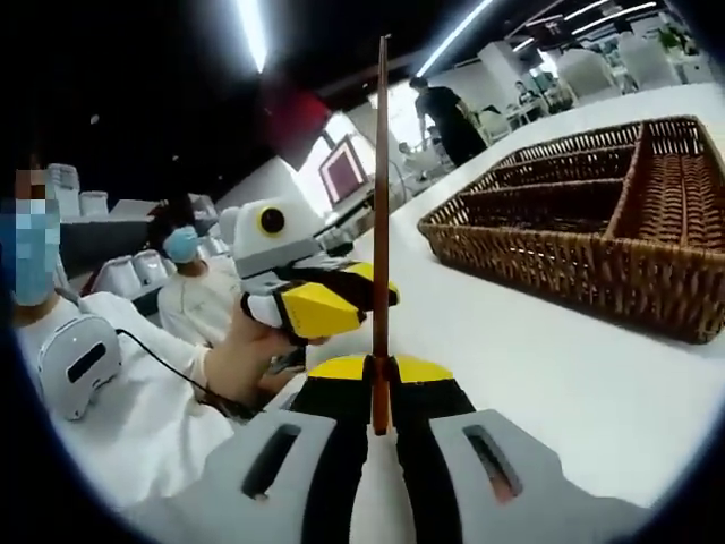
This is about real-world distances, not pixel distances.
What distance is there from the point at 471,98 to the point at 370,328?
210.27 inches

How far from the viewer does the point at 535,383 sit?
0.314 ft

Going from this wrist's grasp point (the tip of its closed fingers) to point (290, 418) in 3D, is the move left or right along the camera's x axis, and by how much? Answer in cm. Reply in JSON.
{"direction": "left", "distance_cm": 3.6}

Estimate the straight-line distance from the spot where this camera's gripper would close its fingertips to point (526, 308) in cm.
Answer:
10.0

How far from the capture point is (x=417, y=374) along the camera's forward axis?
0.087 meters

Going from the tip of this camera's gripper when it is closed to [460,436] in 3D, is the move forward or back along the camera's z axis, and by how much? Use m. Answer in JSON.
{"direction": "back", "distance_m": 0.081}

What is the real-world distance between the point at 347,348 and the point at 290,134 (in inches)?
38.74

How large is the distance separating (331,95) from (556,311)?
181.91 inches

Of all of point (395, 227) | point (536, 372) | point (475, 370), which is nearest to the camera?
point (536, 372)

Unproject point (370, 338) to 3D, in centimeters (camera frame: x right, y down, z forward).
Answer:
(-0.6, 8.9, 24.3)

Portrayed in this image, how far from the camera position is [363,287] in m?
0.164

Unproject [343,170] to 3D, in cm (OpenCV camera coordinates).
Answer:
(-13.6, -34.8, 96.1)

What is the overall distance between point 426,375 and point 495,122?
404.8cm

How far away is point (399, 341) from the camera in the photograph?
0.210 metres

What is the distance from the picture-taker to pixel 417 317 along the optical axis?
228mm

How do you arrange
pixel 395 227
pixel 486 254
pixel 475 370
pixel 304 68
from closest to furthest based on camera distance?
pixel 475 370 → pixel 486 254 → pixel 395 227 → pixel 304 68

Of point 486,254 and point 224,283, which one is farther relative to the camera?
point 224,283

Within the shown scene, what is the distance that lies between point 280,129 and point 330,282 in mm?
1041

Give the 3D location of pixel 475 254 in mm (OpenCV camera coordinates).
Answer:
(92, 1, 212)

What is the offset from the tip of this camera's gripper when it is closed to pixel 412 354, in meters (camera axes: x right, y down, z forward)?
(0.019, 0.027, 0.057)

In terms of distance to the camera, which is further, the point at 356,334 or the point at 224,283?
the point at 224,283

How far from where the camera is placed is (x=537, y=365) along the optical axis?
10.4cm

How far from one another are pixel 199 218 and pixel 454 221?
3.811m

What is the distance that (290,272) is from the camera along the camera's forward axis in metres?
0.200

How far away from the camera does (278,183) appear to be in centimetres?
377.3

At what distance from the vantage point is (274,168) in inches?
146.69

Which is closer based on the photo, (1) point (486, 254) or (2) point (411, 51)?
(1) point (486, 254)
